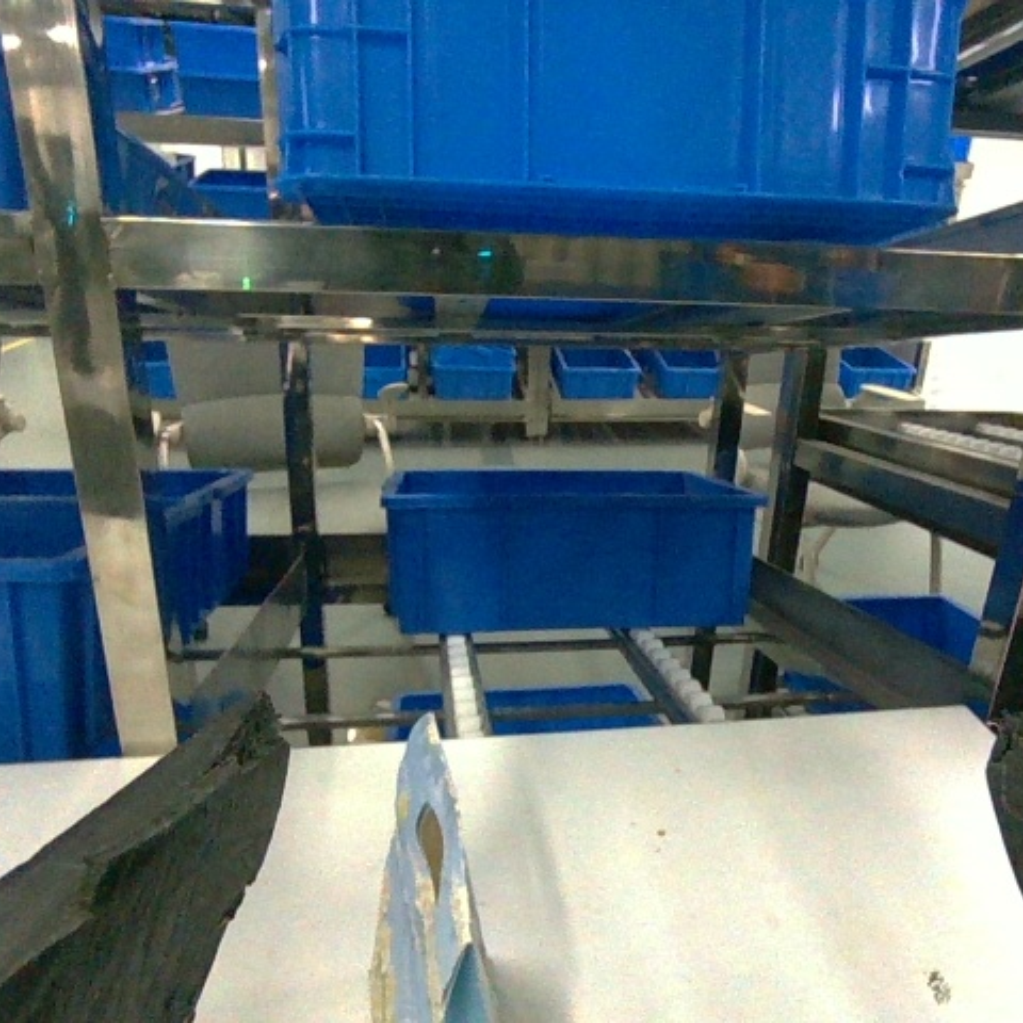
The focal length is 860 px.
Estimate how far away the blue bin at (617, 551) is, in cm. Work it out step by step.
Real span ≈ 42.1 cm
Edge pixels: (388, 551), (751, 551)
Span in the image = 751 − 388 = 363 px
Depth = focal length × real span ÷ span in the image = 860 × 42.1 ÷ 363 = 99.7 cm
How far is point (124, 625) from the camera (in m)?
0.542
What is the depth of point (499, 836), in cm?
54.1
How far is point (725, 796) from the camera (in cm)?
58.5
